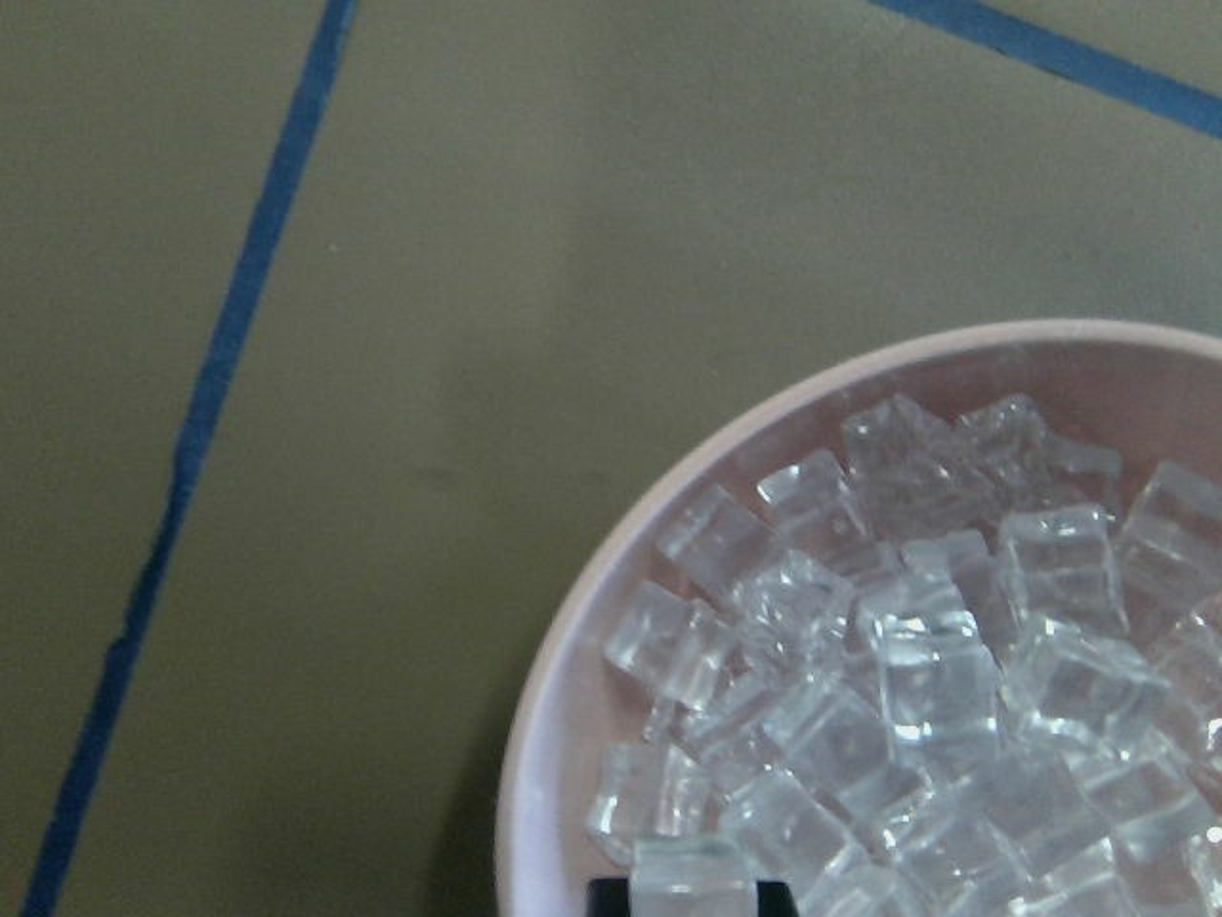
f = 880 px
> distance camera the ice at x=1058, y=564
Give it in centimeters. Round it.
roughly 20 cm
> Would a ruler show the ice at x=1058, y=564 as wider than 1.5 cm?
yes
